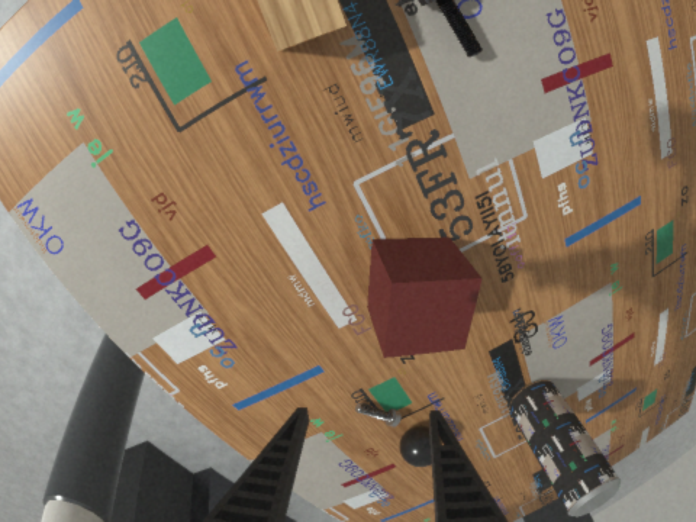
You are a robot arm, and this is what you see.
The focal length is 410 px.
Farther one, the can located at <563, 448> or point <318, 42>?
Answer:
The can located at <563, 448> is farther.
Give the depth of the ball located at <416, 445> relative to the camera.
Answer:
The camera is 32.8 centimeters from the ball located at <416, 445>.
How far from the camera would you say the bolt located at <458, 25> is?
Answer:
About 18.3 centimeters from the camera.
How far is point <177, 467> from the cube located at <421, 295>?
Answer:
Roughly 178.3 centimeters in a straight line.
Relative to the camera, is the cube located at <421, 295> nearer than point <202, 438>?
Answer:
Yes
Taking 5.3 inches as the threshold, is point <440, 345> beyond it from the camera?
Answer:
Yes
